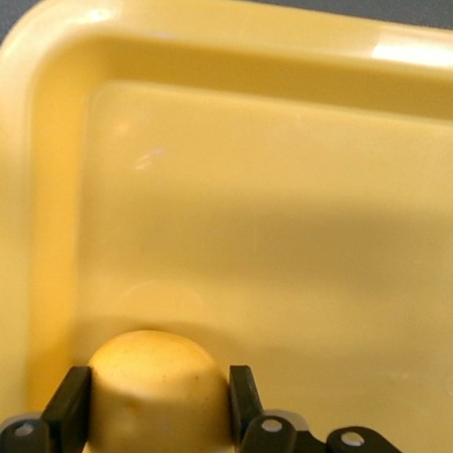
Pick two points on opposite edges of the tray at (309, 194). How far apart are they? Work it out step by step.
Real size ~ 14.0 cm
Opposite edges: (258, 385), (311, 11)
Size in pixels = sqrt((311 - 258)**2 + (385 - 11)**2) = 378 px
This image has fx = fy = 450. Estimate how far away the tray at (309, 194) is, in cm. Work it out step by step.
Distance = focal length * real size / size in pixels = 450 * 14.0 / 378 = 16.7 cm
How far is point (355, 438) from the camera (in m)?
0.106
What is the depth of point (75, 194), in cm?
16.2
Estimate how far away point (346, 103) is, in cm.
16.1
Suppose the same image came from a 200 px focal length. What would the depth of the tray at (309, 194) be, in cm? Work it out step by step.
Distance = focal length * real size / size in pixels = 200 * 14.0 / 378 = 7.4 cm
